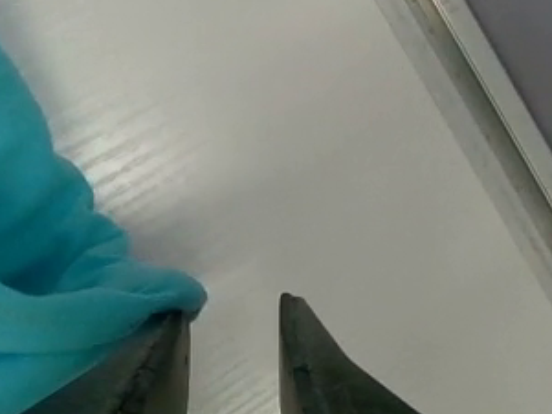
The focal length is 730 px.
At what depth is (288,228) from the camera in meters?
0.213

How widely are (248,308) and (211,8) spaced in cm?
8.8

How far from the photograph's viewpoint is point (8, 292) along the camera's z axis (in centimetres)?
16.7

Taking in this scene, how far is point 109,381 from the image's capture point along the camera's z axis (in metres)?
0.098

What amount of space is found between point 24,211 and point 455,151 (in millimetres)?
131

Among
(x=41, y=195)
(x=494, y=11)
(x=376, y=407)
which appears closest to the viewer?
(x=376, y=407)

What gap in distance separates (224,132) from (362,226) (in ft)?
0.164

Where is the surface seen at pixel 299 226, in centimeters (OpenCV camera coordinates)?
(0.7, 0.6, 21.4)

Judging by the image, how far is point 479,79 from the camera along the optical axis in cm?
23.5

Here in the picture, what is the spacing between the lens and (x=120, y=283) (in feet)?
0.599

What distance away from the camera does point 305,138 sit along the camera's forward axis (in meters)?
0.216

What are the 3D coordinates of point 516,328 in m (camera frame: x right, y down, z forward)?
(0.076, 0.039, 0.231)

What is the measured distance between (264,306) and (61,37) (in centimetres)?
9.5

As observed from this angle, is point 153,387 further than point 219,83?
No

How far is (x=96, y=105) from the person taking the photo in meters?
0.201

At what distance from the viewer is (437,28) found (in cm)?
23.2

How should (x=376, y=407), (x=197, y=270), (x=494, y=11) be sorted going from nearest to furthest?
1. (x=376, y=407)
2. (x=197, y=270)
3. (x=494, y=11)

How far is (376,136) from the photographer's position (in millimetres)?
223

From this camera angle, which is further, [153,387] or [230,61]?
[230,61]

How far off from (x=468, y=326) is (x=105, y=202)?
4.61 inches

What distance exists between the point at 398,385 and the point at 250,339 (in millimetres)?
49

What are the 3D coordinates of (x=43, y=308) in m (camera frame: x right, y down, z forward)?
(-0.055, 0.024, 0.168)
